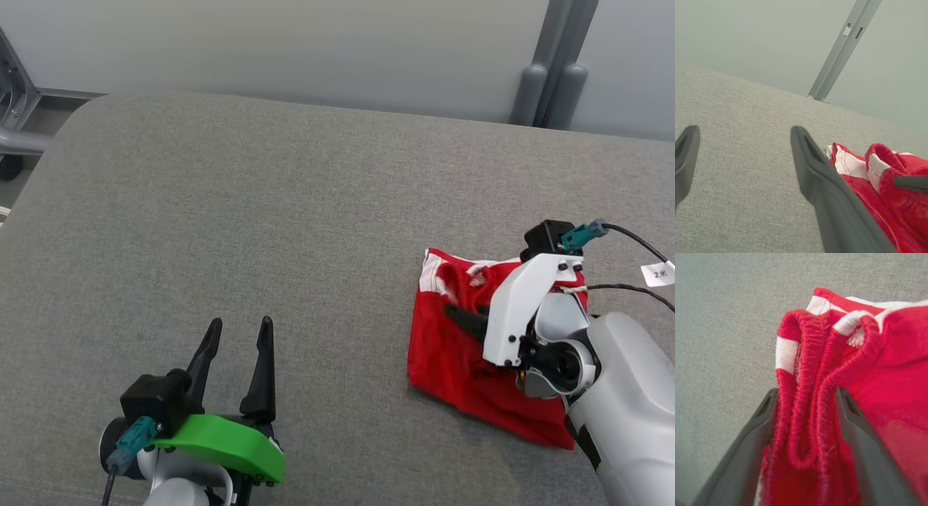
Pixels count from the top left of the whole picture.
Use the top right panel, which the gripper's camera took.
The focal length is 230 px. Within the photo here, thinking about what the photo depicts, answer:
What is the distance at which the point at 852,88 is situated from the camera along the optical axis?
2.881 ft

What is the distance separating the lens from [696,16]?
61.0 centimetres

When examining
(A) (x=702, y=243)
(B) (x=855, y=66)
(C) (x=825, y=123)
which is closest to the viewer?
(A) (x=702, y=243)

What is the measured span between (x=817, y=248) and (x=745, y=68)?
639 millimetres

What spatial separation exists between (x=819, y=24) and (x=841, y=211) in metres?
0.722

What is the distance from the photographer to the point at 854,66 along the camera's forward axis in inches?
32.70

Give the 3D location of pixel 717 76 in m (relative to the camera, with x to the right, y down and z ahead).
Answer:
(-0.157, -0.098, 0.410)

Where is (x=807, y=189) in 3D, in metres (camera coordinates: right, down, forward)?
(0.002, 0.024, 0.089)

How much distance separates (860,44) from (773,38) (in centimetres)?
28.1

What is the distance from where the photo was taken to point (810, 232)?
22.6cm

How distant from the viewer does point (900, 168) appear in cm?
29.3

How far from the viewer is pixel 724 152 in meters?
0.249

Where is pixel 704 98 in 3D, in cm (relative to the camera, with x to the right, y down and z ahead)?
(-14.3, -4.3, 31.6)

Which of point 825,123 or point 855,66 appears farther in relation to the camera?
point 855,66

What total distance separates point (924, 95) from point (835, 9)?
1.585 ft

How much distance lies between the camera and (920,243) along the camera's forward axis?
0.245 meters

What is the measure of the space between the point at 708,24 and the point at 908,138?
597mm

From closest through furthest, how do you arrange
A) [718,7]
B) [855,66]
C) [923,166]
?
[923,166], [718,7], [855,66]

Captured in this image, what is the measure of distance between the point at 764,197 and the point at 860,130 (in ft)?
0.871

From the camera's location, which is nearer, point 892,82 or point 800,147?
point 800,147

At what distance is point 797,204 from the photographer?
0.796ft

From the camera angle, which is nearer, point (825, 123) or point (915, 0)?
point (825, 123)

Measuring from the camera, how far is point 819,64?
2.588 feet
